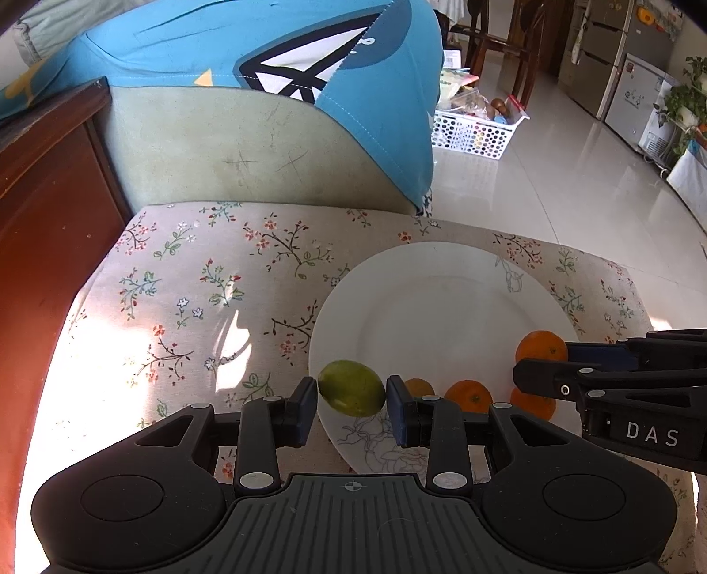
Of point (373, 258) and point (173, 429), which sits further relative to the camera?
point (373, 258)

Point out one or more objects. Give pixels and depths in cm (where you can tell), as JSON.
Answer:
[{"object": "wooden cabinet", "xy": [48, 229]}, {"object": "white plate", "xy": [441, 300], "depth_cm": 24.5}, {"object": "green lime", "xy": [351, 388], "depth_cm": 14.2}]

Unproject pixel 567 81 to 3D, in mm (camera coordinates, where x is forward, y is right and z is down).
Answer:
(2158, 2081, -2200)

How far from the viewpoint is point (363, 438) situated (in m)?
0.18

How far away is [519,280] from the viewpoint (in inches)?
9.82

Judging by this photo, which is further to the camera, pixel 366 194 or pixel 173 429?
pixel 366 194

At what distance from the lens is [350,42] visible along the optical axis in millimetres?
178

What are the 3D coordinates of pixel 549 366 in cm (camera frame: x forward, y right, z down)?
(13.9, 9.4, 2.9)

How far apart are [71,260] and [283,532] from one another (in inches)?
12.28

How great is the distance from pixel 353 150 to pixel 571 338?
0.762ft

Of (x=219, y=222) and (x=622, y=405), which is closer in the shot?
(x=622, y=405)

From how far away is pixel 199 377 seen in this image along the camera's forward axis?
8.09 inches

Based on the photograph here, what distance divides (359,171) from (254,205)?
0.10 meters

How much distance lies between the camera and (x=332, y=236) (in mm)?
276

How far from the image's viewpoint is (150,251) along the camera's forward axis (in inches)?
10.46

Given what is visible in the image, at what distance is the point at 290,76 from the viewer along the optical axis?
0.20m

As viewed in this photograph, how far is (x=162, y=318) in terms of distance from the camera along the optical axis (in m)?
0.23

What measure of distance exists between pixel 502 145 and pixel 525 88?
0.88 metres
